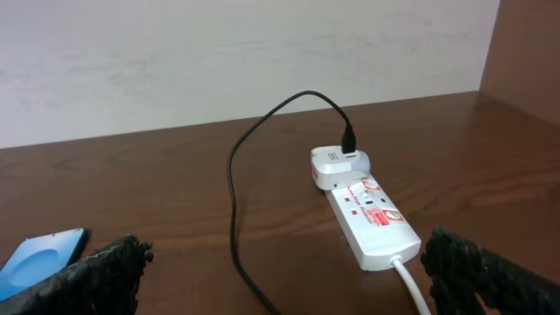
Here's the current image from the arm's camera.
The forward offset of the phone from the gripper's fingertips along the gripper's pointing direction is 17.1 cm.
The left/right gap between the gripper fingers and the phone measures 26.4 cm to the left.
